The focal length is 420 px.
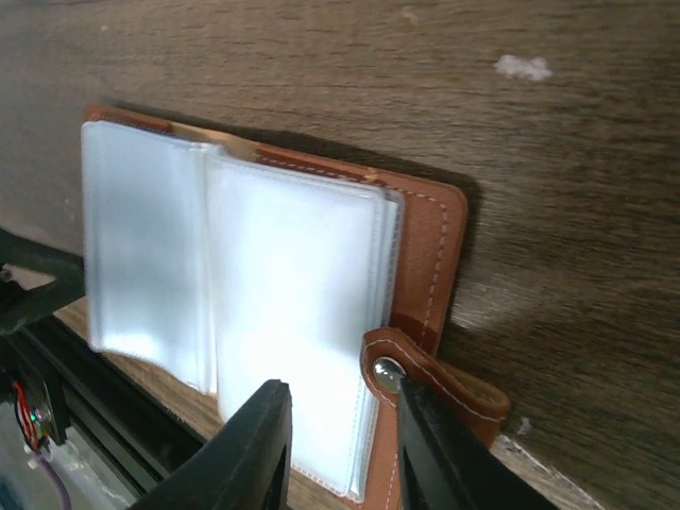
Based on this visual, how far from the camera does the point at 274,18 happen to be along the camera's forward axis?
0.10 meters

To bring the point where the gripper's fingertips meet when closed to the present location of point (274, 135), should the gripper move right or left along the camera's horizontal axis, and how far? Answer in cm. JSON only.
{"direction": "left", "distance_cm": 1.9}

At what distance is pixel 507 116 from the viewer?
3.03 inches

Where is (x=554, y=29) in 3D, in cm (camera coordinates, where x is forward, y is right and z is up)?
(6.9, 3.6, 3.8)

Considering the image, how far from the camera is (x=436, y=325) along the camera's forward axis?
0.10 metres

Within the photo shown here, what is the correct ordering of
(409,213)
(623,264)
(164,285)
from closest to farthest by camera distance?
(623,264) → (409,213) → (164,285)

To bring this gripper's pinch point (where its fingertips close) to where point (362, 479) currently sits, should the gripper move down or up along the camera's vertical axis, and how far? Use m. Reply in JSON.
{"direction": "down", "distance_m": 0.031}

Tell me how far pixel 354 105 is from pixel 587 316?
6.6 centimetres

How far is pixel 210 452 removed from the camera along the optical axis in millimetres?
61

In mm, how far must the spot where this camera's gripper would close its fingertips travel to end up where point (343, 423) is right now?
26

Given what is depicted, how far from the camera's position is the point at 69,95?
18.3 centimetres

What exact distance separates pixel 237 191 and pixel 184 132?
3.5cm

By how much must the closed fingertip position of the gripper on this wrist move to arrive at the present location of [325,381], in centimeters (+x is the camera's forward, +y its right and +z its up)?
(2.2, -0.5, -0.2)

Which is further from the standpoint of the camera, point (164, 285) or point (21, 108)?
point (21, 108)

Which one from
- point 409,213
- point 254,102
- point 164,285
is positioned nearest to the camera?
point 409,213

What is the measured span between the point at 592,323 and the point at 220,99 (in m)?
0.11

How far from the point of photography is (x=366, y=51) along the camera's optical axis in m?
0.09

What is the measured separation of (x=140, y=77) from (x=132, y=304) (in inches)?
3.49

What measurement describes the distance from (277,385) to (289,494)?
94 millimetres

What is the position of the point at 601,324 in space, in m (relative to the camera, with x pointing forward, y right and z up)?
(0.076, 0.049, -0.013)

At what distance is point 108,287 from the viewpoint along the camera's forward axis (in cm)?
17.7

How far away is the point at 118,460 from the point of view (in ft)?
0.89

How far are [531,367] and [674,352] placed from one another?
0.02 metres

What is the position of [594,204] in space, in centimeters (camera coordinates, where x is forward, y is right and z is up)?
(7.2, 4.5, 0.9)

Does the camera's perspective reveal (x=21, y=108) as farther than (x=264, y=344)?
Yes

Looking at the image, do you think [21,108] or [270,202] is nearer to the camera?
[270,202]

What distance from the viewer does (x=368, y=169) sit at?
0.10 metres
